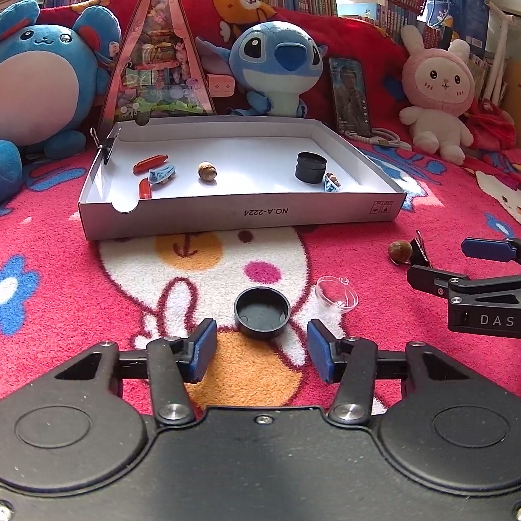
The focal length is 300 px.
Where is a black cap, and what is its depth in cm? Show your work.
Location: (262, 307)
Edges: (234, 312), (290, 312)
Apparent span = 290 - 234 = 56 px
Real span ≈ 3.4 cm
Depth = focal length * real span / apparent span = 300 * 3.4 / 56 = 18.2 cm
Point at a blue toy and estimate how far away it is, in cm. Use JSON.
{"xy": [162, 175], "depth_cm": 27.7}
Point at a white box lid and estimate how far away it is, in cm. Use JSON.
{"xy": [241, 213], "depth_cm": 23.4}
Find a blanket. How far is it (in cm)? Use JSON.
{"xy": [45, 225], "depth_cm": 21.5}
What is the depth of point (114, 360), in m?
0.083
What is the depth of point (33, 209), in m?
0.230
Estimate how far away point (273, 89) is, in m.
0.396
